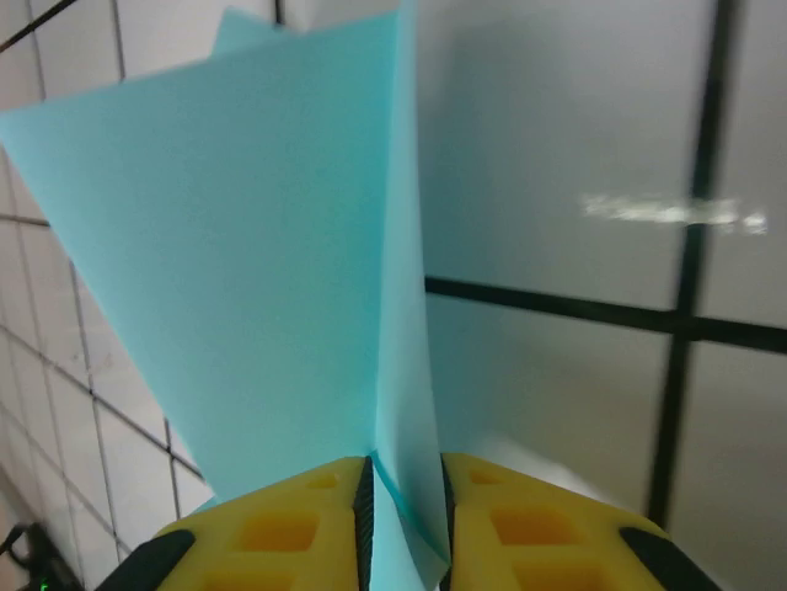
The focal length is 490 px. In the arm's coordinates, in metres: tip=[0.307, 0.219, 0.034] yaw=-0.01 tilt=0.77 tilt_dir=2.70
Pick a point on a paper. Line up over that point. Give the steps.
Paper: at (228, 197)
Spot straight below the gripper: (470, 438)
Offset right in the picture ≈ -0.024 m
Offset up in the picture ≈ 0.054 m
Picture right, in the arm's axes = (cos(yaw), sin(yaw)) = (cos(-0.01), sin(-0.01)) = (1.000, -0.010)
Picture up, in the arm's axes = (-sin(yaw), cos(yaw)) = (0.010, 1.000)
Move = offset right × picture right + offset up × picture up = -0.024 × (1.000, -0.010) + 0.054 × (0.010, 1.000) = (-0.023, 0.054) m
New position = tip + move = (0.307, 0.219) + (-0.023, 0.054) = (0.284, 0.273) m
Distance to move = √((-0.023)² + 0.054²) = 0.059 m
Already lined up (within 0.02 m)? 0.059 ≥ 0.02, so no
